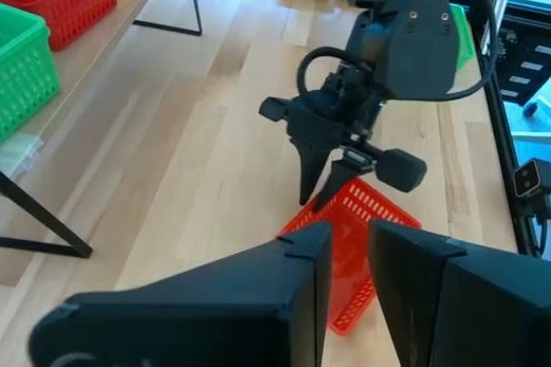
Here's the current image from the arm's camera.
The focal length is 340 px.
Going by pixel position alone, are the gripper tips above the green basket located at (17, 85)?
No.

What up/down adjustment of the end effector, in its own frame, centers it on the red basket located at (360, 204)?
For the arm to point straight at the red basket located at (360, 204), its up/down shift in the tool frame is 4.5 in down.

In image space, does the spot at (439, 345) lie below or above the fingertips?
The spot at (439, 345) appears below the fingertips in the frame.

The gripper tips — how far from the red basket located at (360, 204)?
The distance separating the red basket located at (360, 204) from the fingertips is 12.1 in.

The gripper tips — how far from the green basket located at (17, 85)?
The distance separating the green basket located at (17, 85) from the fingertips is 11.3 in.

